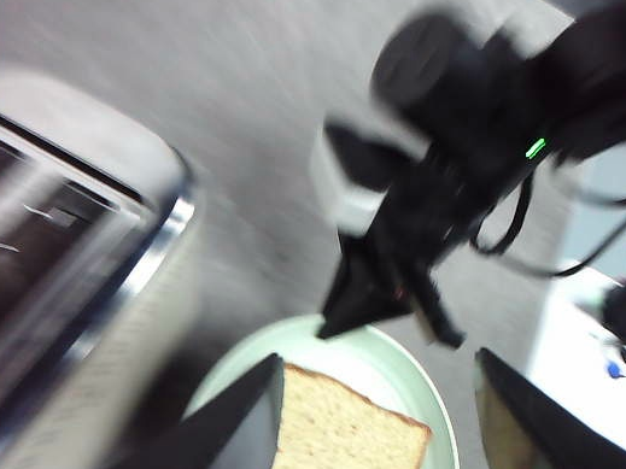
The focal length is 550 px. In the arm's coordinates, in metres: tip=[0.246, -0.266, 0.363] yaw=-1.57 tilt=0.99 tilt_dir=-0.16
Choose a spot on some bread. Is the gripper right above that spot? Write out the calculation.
Bread: pixel (341, 457)
Where the gripper would land: below the image
Gap right in the image ≈ 0.037 m
Gap up in the image ≈ 0.046 m
Image right, in the arm's axes = (cos(yaw), sin(yaw)) = (cos(-1.57), sin(-1.57)) = (0.001, -1.000)
Image up, in the arm's axes = (-sin(yaw), cos(yaw)) = (1.000, 0.001)
Move = gap right * image right + gap up * image up = 0.037 * (0.001, -1.000) + 0.046 * (1.000, 0.001) = (0.046, -0.037) m
New position = tip + move = (0.246, -0.266) + (0.046, -0.037) = (0.292, -0.303) m
Distance to move = sqrt(0.046^2 + (-0.037)^2) = 0.059 m
Lined up (within 0.02 m)? 0.059 >= 0.02, so no
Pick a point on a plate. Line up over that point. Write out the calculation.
Plate: pixel (438, 464)
Where the gripper would land: below the image
Gap right in the image ≈ 0.109 m
Gap up in the image ≈ 0.045 m
Image right, in the arm's axes = (cos(yaw), sin(yaw)) = (cos(-1.57), sin(-1.57)) = (0.001, -1.000)
Image up, in the arm's axes = (-sin(yaw), cos(yaw)) = (1.000, 0.001)
Move = gap right * image right + gap up * image up = 0.109 * (0.001, -1.000) + 0.045 * (1.000, 0.001) = (0.045, -0.109) m
New position = tip + move = (0.246, -0.266) + (0.045, -0.109) = (0.291, -0.375) m
Distance to move = sqrt(0.045^2 + (-0.109)^2) = 0.118 m
Lined up before the move (within 0.02 m)? 0.118 >= 0.02, so no
